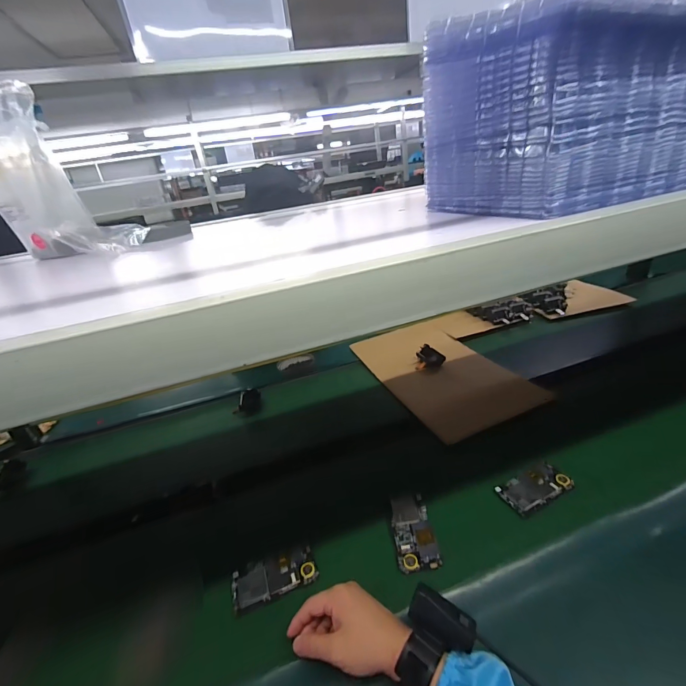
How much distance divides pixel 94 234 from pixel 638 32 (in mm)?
729

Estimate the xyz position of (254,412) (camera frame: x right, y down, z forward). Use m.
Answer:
(-0.236, 0.186, 0.931)

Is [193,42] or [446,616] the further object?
[193,42]

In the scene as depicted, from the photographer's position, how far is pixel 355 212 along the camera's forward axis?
3.774 ft

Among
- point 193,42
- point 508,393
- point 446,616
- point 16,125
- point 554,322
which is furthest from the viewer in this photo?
point 554,322

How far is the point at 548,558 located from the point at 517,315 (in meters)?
0.793

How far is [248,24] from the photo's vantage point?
697mm

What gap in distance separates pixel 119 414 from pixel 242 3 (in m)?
1.026

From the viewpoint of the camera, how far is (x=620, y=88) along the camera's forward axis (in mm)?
293

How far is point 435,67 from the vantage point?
403 mm

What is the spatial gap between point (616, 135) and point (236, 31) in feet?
2.414

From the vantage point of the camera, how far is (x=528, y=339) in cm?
111.5

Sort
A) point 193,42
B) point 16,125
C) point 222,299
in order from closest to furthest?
point 222,299 → point 16,125 → point 193,42

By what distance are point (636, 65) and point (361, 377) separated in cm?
77.2

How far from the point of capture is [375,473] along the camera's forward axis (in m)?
0.765

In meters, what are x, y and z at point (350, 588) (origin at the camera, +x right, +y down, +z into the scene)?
(0.010, 0.307, 0.438)

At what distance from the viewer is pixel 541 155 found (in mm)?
310

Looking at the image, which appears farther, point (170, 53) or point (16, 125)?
point (170, 53)

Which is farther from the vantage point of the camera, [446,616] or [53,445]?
[53,445]

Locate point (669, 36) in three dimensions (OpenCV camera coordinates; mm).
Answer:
(271, -255, 291)

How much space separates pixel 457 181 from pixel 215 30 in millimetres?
628

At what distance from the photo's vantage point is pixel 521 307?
1.139 meters

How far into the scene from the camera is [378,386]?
937mm
